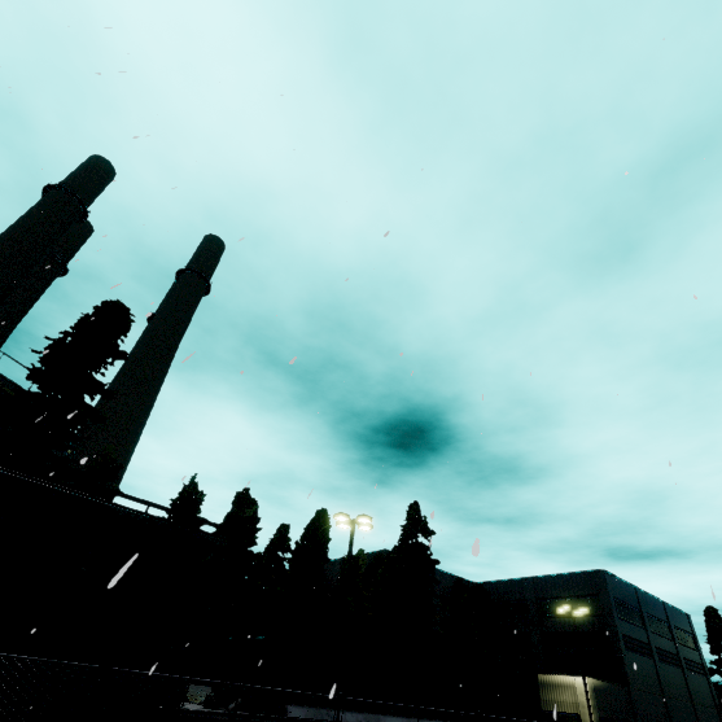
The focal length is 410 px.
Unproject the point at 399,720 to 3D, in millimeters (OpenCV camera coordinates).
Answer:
(1108, 10455, 11369)

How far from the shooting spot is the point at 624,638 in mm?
38889

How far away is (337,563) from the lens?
49.3 meters

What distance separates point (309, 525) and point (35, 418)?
24006mm

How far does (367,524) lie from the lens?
2299 centimetres

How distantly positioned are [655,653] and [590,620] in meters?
8.80

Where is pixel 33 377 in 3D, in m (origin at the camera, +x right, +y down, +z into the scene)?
(-14.92, 0.93, 18.97)

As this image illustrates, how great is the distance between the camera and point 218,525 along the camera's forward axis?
10.8 m

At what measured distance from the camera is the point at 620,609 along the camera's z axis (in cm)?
4116

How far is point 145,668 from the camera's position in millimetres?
8201

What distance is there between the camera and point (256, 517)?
126 ft

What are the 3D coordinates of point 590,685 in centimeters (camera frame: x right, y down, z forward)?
(1837, 2623, 3159)

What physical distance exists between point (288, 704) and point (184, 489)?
3661 cm

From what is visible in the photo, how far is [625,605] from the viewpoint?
42257 mm

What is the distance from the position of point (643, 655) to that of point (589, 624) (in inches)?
251

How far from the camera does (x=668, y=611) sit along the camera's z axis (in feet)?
159
